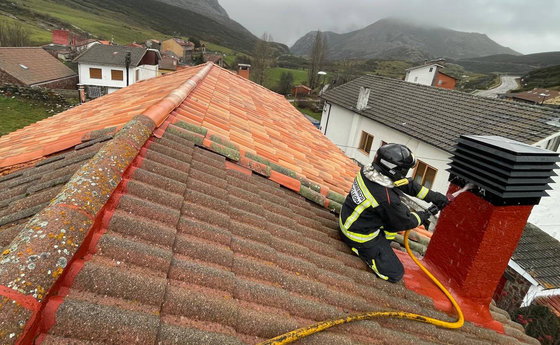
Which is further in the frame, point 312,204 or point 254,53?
point 254,53

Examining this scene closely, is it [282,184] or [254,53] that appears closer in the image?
[282,184]

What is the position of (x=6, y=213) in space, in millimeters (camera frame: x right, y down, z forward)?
(-2081, 312, 2170)

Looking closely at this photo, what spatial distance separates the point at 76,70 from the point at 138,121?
4629 centimetres

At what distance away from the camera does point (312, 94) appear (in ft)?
201

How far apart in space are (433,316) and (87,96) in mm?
38043

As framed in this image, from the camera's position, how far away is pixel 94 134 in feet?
10.8

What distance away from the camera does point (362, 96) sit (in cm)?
1812

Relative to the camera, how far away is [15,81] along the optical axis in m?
25.7

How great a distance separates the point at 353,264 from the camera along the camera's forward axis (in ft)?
9.78

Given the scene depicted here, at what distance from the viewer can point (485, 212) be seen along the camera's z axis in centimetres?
286

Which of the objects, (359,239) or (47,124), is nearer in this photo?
(359,239)

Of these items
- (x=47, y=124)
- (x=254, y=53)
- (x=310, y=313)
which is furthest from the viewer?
(x=254, y=53)

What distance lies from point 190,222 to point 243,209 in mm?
699

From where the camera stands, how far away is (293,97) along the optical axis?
57.1 meters

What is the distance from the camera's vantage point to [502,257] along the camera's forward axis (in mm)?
3047

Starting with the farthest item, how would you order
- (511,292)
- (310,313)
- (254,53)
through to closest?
(254,53), (511,292), (310,313)

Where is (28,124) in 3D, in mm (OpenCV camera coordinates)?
(-15380, -2955, 17500)

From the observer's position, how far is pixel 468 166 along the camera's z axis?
303 centimetres

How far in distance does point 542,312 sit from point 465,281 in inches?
329

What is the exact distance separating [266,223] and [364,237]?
1024 millimetres

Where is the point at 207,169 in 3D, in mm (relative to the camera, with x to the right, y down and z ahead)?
(-784, -37, 3109)

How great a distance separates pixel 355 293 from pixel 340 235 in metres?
0.83
